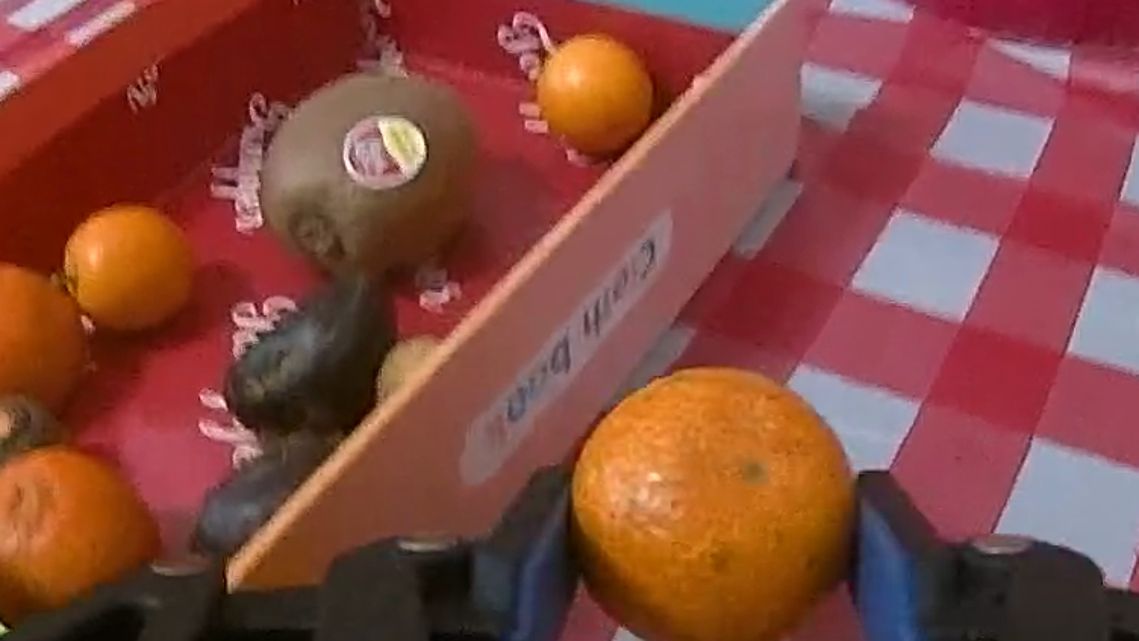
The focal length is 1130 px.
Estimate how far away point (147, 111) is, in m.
0.30
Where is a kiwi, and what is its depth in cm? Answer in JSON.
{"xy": [368, 175], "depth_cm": 25.5}
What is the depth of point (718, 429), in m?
0.12
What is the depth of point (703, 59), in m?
0.31
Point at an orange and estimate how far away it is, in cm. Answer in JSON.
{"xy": [714, 488], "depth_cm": 11.5}
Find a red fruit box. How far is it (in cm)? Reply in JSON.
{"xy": [571, 270], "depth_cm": 20.9}
